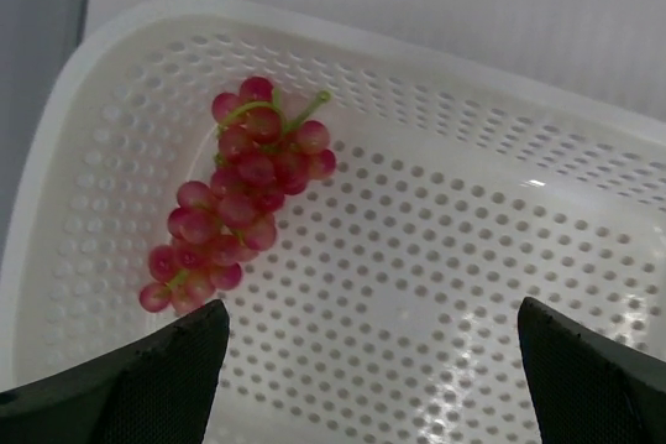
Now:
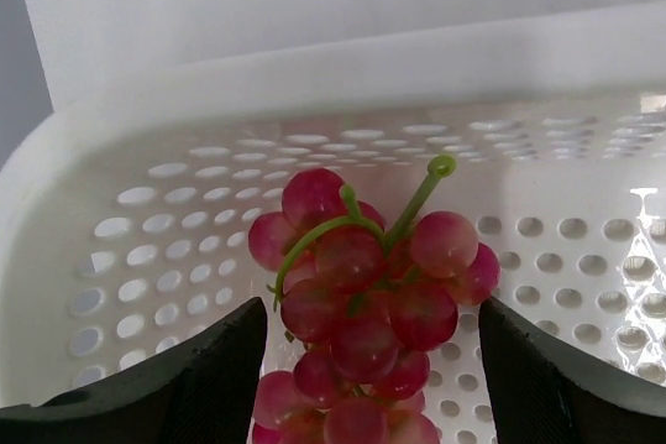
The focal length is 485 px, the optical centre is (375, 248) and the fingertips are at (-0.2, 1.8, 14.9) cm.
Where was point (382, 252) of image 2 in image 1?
[280, 130]
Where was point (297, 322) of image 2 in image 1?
[225, 147]
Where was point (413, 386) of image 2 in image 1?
[273, 206]
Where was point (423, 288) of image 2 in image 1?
[294, 156]
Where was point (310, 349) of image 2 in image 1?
[227, 164]
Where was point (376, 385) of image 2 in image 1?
[256, 192]
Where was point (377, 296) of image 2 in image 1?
[270, 151]
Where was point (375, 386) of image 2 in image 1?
[255, 193]
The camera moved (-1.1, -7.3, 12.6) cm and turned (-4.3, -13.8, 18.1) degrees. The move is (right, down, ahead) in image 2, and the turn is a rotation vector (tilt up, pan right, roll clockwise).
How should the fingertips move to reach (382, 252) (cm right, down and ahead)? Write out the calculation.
Same point in image 1: (280, 130)
Lens distortion: small
Without the rotation = (280, 130) rotated by (4.3, 13.8, -18.1) degrees = (358, 112)
Disparity in y = 112 − 252 = -140 px
Pixels from centre = 112 − 248 = -136 px
Depth = (focal length × move down − pixels from centre × move ahead) ÷ disparity = (485 × (-7.3) − (-136) × 12.6) ÷ (-140) = (-3540.5 − (-1713.6)) ÷ (-140) = -1826.9 ÷ (-140) = 13.0 cm
Right of the camera = (x − centre x) × depth ÷ focal length = (382 − 375) × 13.0 ÷ 485 = 0.2 cm
Down from the camera = (y − centre y) × depth ÷ focal length = (252 − 248) × 13.0 ÷ 485 = 0.1 cm
Offset = (right, down, depth) − fingertips = (0.2, 0.1, 13.0) − (-0.2, 1.8, 14.9) = (0.4, -1.7, -1.9) cm
Would the fingertips close on that exact spot? no
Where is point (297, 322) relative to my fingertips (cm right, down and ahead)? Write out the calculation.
Same point in image 1: (225, 147)
Lens distortion: small
Without the rotation = (225, 147) rotated by (4.3, 13.8, -18.1) degrees = (315, 147)
Disparity in y = 147 − 322 = -175 px
Pixels from centre = 147 − 248 = -101 px
Depth = (focal length × move down − pixels from centre × move ahead) ÷ disparity = (485 × (-7.3) − (-101) × 12.6) ÷ (-175) = (-3540.5 − (-1272.6)) ÷ (-175) = -2267.9 ÷ (-175) = 13.0 cm
Right of the camera = (x − centre x) × depth ÷ focal length = (297 − 375) × 13.0 ÷ 485 = -2.1 cm
Down from the camera = (y − centre y) × depth ÷ focal length = (322 − 248) × 13.0 ÷ 485 = 2.0 cm
Offset = (right, down, depth) − fingertips = (-2.1, 2.0, 13.0) − (-0.2, 1.8, 14.9) = (-1.9, 0.2, -1.9) cm
Would the fingertips close on that exact spot? maybe
